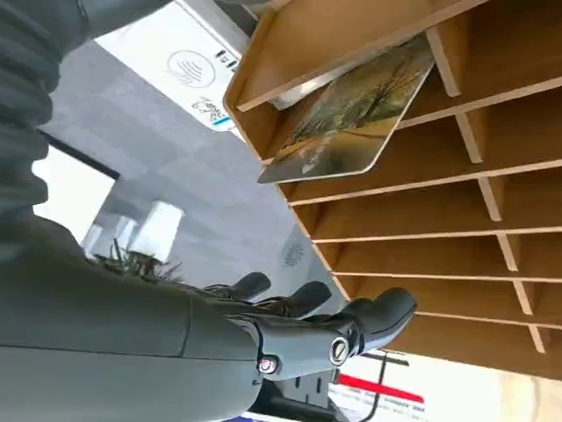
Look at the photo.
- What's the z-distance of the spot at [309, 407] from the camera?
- 116.1 cm
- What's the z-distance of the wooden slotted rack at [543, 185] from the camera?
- 12.6 cm
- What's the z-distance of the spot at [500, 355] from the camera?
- 17.0 cm
